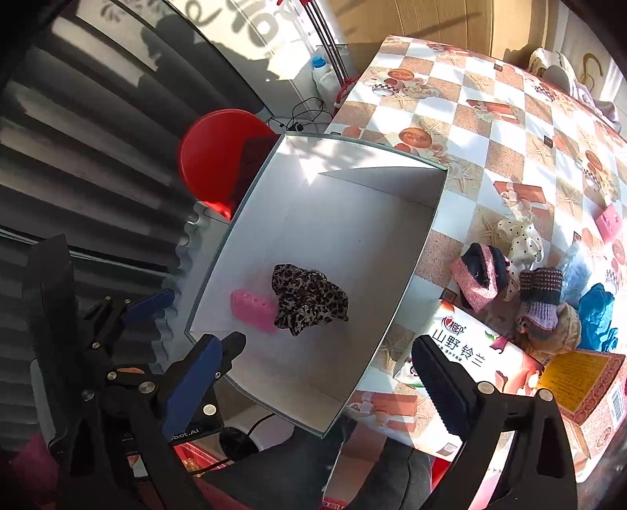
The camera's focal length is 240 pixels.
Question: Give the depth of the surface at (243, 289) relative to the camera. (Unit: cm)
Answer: 33.2 cm

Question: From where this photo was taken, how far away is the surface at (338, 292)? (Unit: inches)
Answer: 10.5 in

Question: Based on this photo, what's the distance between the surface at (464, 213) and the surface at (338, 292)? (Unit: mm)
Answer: 196 mm

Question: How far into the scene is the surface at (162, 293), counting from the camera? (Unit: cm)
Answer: 19.5 cm

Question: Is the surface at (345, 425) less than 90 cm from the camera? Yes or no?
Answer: Yes

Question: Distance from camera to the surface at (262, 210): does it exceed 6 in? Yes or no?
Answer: Yes

